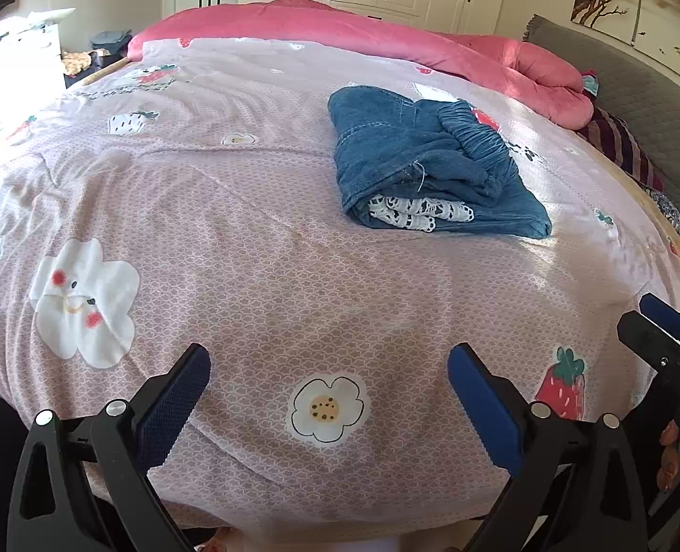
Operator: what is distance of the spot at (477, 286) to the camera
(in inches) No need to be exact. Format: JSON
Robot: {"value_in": 6}
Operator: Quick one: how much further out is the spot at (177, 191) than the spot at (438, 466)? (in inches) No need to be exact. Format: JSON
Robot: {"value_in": 3}
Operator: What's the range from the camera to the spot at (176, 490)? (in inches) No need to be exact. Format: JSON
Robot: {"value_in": 4}
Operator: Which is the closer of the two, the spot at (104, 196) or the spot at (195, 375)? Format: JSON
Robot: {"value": "spot at (195, 375)"}
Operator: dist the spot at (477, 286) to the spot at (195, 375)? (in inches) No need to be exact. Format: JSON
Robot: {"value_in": 6}
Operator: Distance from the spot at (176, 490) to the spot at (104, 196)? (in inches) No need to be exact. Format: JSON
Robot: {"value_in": 8}
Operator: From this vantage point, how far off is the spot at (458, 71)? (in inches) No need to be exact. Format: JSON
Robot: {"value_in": 23}
